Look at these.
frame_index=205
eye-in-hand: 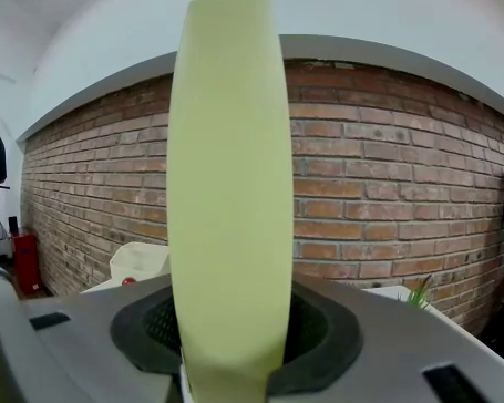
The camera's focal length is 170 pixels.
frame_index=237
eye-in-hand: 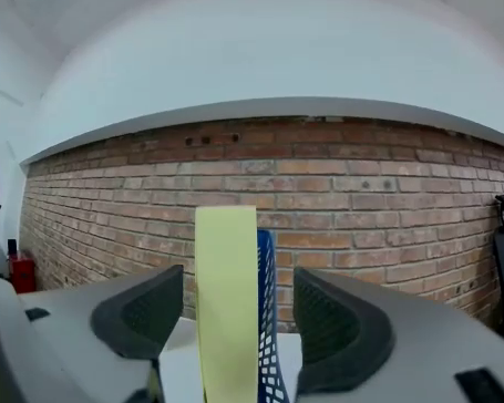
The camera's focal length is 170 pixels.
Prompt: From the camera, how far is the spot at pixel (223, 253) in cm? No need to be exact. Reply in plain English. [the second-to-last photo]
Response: The camera's distance to the spot at pixel (223, 253) comes out to 6 centimetres.

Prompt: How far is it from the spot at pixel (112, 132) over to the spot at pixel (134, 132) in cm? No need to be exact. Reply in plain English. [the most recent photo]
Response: The spot at pixel (112, 132) and the spot at pixel (134, 132) sit about 12 centimetres from each other.

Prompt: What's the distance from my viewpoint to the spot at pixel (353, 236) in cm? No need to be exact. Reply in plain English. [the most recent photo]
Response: The spot at pixel (353, 236) is at a depth of 48 centimetres.

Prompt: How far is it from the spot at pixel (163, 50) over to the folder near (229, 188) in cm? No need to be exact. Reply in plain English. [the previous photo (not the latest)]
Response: The spot at pixel (163, 50) and the folder near (229, 188) are 62 centimetres apart.

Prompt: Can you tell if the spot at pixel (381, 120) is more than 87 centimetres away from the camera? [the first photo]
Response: no

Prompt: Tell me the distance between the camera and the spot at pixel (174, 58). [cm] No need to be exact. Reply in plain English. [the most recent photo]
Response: Looking through the camera, the spot at pixel (174, 58) is about 51 centimetres away.

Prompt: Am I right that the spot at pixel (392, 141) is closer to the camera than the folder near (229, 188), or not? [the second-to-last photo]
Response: no

